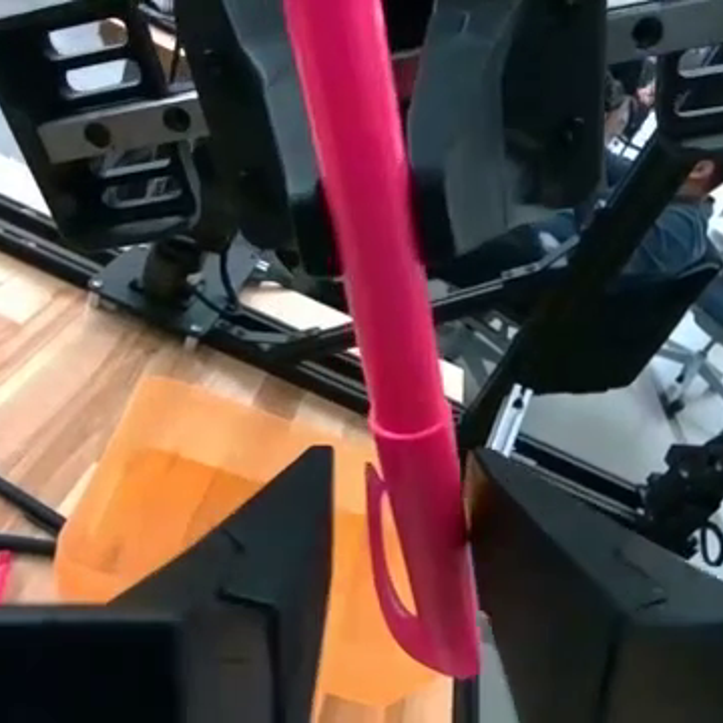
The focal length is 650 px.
The gap between the jaw tips and the pink pen near x=442, y=579 is about 1.7 cm.
